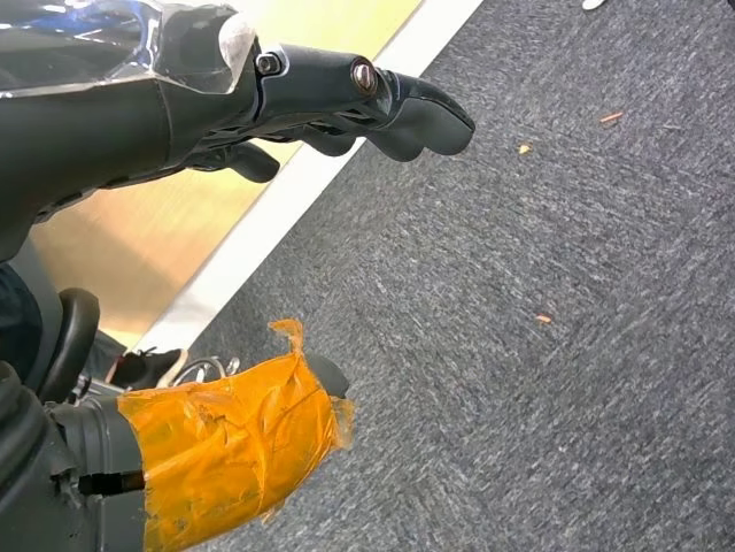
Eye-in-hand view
### How far back from the lens is the point at column 621, row 458?
1: 9.0 cm
2: 85.6 cm
3: 19.0 cm
4: 40.4 cm
4

### Find the distance between the point at column 642, row 415 and the camera.
1: 40.5 cm
2: 8.9 cm
3: 18.9 cm
1

### Pick the farther one: the point at column 86, row 314 or the point at column 280, row 225.
1: the point at column 280, row 225
2: the point at column 86, row 314
1

### From the camera's viewpoint, is the point at column 178, row 280 closer in than the point at column 722, row 202?
1: Yes
2: No
2

### What's the z-distance of the point at column 725, row 323 from the camera?
1: 39.2 cm
2: 60.2 cm
1

